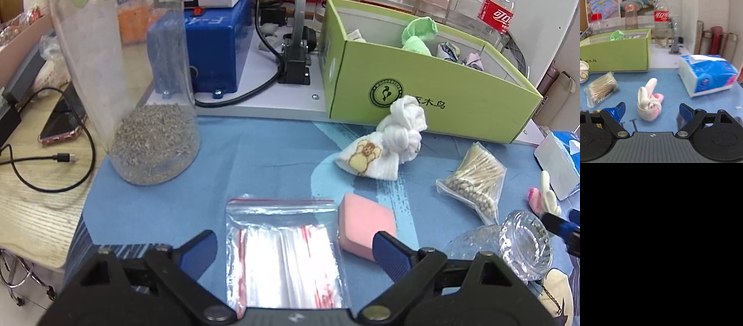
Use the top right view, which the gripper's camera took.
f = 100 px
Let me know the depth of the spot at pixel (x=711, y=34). Close to 484 mm.
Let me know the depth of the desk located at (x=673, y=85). Close to 249 mm.
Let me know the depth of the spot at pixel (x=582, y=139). Close to 39 mm.
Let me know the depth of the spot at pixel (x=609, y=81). Close to 208 mm.
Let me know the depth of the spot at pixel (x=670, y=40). Close to 472 mm.
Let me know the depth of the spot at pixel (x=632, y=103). Close to 202 mm.
